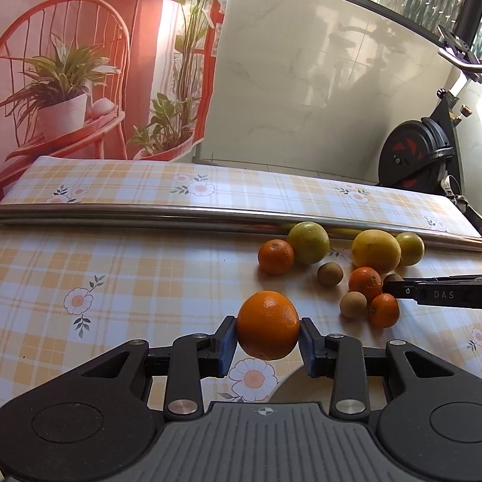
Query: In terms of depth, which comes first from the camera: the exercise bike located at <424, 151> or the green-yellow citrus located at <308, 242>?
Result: the green-yellow citrus
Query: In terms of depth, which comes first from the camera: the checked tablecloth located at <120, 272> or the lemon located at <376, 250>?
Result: the checked tablecloth
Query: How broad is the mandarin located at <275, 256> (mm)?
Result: about 38 mm
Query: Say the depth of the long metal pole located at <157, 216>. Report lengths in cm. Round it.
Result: about 30 cm
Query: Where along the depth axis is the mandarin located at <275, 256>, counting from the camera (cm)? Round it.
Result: about 29 cm
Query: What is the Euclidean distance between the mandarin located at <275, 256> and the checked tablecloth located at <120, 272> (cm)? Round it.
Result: about 16 cm
